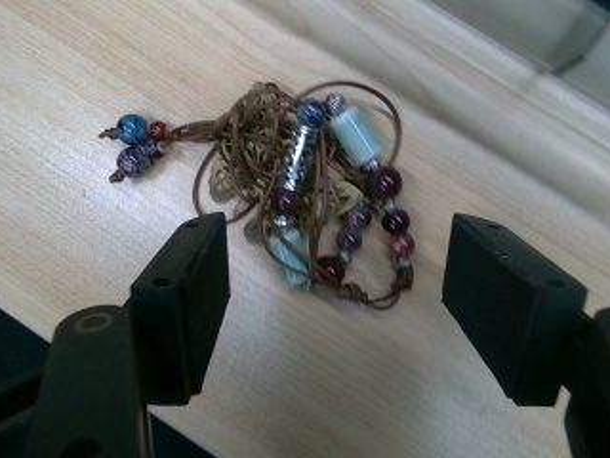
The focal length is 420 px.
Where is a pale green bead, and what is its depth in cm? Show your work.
Location: (357, 138)
Edge pixels: (341, 110), (369, 159)
Size in the image = sqrt((369 - 341)**2 + (159 - 110)**2) = 56 px
Real size ~ 1.5 cm
Distance = focal length * real size / size in the image = 420 * 1.5 / 56 = 11.2 cm
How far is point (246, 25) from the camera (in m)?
0.130
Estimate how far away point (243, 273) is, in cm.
13.6
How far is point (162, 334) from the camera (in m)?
0.068
